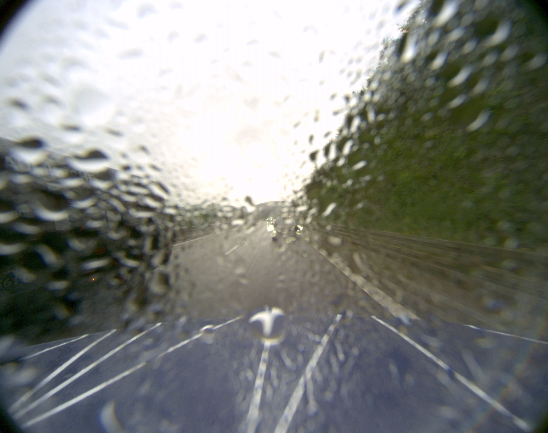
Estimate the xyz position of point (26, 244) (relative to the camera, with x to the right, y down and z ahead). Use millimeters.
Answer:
(-3001, 317, 2324)

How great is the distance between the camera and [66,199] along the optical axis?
2852 mm

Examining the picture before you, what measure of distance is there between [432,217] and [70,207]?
10.2 m

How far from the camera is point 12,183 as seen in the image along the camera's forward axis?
2.26 metres

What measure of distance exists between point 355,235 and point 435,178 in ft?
19.4

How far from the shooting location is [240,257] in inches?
311

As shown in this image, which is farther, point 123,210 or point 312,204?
point 312,204

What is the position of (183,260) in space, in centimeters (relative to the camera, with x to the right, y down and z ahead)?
(-370, 170, 777)

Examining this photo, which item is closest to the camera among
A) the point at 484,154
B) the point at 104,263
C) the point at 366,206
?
the point at 104,263

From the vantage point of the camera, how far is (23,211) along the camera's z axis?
2.33m

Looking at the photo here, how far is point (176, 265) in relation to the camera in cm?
692

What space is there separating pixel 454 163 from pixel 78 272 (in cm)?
1333

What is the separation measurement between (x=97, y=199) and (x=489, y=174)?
1211cm

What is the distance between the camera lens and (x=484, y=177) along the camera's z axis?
7.54 m

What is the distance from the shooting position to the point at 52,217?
2.62 m

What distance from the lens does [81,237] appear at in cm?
297

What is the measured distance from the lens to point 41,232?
2.49 metres

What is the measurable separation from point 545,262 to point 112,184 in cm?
939

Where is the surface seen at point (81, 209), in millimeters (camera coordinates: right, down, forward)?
(-3046, -148, 3029)

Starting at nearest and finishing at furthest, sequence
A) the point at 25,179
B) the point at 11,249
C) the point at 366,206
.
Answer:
the point at 11,249 → the point at 25,179 → the point at 366,206

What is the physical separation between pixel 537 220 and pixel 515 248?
1.62 metres

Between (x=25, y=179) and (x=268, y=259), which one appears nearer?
(x=25, y=179)
